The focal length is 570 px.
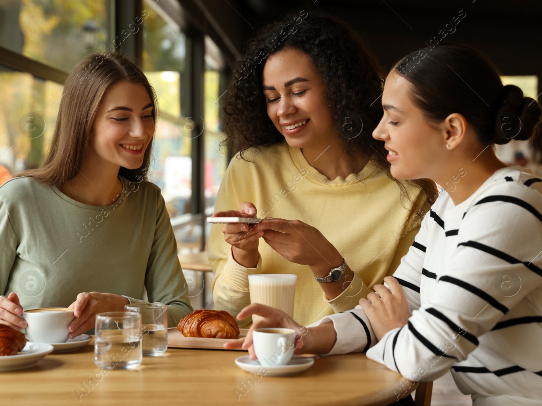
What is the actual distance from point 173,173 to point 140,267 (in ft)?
11.5

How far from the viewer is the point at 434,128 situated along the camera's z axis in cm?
129

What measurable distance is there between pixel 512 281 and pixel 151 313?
0.72 meters

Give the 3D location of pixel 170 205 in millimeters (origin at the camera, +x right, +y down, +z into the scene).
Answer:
(-887, 21, 5022)

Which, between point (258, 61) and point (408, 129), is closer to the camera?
point (408, 129)

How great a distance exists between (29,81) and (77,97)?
98 centimetres

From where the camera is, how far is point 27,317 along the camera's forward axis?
1.20 meters

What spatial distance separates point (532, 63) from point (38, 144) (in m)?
7.16

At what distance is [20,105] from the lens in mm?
2497

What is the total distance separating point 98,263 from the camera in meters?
1.71

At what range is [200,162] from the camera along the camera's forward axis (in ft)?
19.9

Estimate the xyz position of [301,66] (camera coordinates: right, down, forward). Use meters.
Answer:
(0.10, -0.45, 1.88)

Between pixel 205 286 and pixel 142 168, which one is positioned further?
pixel 205 286

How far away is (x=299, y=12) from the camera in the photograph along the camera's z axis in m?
2.10

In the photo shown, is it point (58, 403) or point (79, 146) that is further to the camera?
point (79, 146)

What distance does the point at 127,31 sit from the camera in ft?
12.6

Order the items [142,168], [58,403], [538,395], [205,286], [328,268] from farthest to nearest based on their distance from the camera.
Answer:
[205,286] > [142,168] > [328,268] > [538,395] > [58,403]

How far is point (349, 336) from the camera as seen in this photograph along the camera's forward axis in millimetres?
1264

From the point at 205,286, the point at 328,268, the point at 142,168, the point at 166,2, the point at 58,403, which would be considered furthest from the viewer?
the point at 205,286

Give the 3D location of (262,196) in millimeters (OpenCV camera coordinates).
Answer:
(-29, -23, 1958)

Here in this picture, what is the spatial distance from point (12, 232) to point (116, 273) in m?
0.32

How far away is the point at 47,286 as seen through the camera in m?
1.62

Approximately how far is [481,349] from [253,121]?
118 centimetres
